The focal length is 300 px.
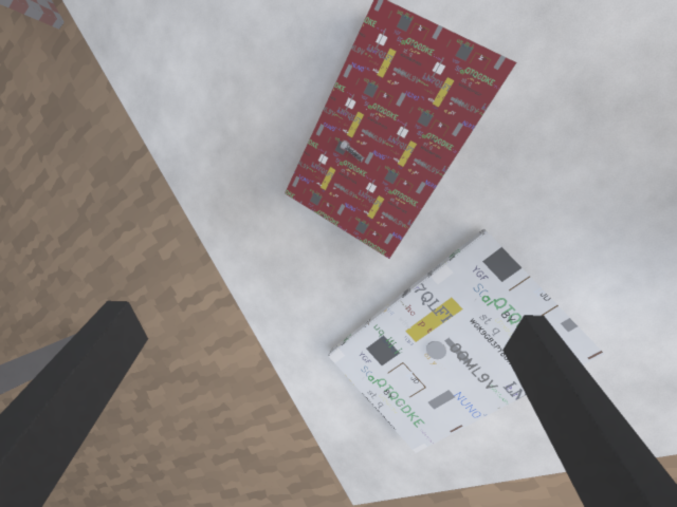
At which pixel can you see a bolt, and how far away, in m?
[351, 150], 0.259 m

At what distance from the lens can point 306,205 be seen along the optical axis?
0.946 ft

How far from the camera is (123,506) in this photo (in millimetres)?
1912

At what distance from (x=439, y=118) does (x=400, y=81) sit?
4.4 cm

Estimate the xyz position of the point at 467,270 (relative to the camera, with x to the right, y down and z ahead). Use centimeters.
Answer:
(11.9, 1.6, 27.3)

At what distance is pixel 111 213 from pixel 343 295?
1.540 meters

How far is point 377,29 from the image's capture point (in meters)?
0.239

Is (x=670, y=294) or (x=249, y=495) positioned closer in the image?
(x=670, y=294)

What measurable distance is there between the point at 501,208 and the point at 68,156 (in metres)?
1.879

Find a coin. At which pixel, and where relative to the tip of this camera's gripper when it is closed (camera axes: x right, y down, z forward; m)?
(436,350), offset (0.101, 0.075, 0.210)

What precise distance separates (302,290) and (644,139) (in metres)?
0.331

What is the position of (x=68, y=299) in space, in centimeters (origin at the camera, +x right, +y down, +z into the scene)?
(-149.1, 25.4, 163.3)

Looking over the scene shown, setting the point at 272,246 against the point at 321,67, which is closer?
the point at 321,67

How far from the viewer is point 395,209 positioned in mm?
264

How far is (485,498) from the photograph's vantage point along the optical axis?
1142mm

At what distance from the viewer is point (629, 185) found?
23.8cm

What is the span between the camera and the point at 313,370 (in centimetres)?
36.5

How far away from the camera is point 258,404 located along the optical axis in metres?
1.383

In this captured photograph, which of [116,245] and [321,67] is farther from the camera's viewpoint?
[116,245]

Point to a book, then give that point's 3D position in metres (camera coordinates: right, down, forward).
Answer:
[395,124], at (0.048, -0.109, 0.250)
